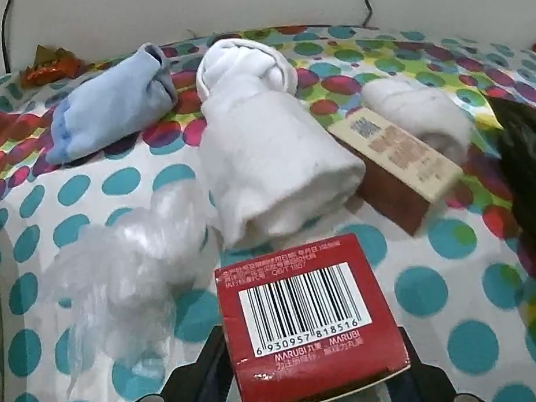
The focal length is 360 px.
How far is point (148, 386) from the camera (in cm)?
12.3
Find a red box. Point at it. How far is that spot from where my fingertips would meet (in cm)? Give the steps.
Where the fingertips would meet: pixel (308, 336), depth ≈ 13.1 cm
Red box: pixel (312, 332), depth ≈ 9.0 cm
Forward = object depth − fingertip depth = 9.0 − 13.1 = -4.1 cm
Right of the fingertips ≈ 0.1 cm
Down from the fingertips ≈ -1.2 cm
Total distance = √(forward² + right² + down²) = √((-4.1)² + 0.1² + (-1.2)²) = 4.3 cm
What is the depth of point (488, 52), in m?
0.29
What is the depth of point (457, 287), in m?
0.15
